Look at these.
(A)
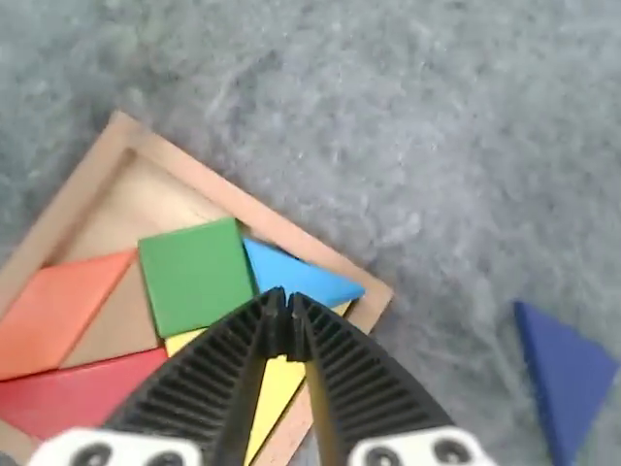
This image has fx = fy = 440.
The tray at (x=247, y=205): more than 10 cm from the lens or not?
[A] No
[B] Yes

B

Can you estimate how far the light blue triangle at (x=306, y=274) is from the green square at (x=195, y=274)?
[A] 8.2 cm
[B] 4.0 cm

B

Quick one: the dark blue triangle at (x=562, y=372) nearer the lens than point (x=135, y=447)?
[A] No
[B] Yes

A

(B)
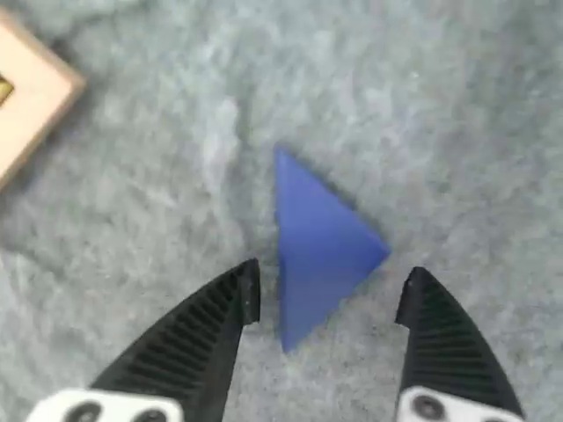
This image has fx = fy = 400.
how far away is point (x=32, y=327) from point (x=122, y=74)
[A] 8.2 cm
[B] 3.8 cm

A

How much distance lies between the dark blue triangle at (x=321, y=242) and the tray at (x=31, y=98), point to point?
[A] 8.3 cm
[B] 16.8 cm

A

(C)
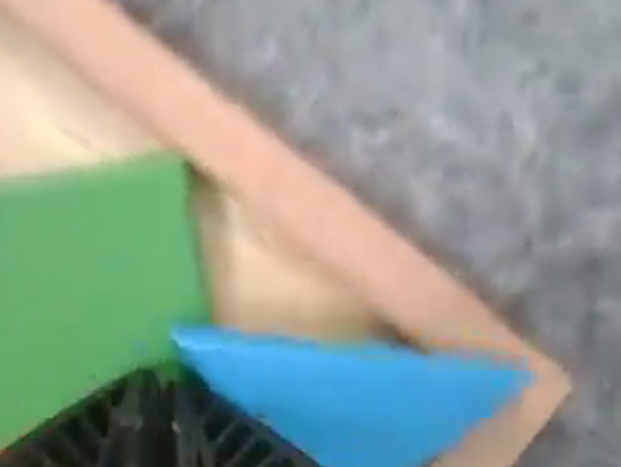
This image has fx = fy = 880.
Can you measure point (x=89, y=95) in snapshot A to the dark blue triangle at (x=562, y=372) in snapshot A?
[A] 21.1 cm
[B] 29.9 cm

A

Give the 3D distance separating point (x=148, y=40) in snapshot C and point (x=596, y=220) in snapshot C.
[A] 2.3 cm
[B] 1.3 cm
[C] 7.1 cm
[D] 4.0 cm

C

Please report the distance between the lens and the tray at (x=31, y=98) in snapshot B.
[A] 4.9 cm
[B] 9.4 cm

B

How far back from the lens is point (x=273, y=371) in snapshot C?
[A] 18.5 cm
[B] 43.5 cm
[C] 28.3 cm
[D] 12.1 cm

D

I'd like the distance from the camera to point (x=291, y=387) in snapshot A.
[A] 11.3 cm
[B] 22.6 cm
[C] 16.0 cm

C

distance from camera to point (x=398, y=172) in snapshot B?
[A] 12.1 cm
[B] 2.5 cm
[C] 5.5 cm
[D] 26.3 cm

A

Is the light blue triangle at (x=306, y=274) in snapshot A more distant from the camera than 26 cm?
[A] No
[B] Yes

A

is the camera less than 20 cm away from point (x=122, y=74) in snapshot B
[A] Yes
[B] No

A

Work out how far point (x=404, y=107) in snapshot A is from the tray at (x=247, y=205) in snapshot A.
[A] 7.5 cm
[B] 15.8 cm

A

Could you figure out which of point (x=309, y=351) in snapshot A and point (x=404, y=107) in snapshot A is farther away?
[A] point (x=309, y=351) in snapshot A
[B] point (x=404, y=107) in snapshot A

B

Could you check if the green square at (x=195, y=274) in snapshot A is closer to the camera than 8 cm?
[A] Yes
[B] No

B

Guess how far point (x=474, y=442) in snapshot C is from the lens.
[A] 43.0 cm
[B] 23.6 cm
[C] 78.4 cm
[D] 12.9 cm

D

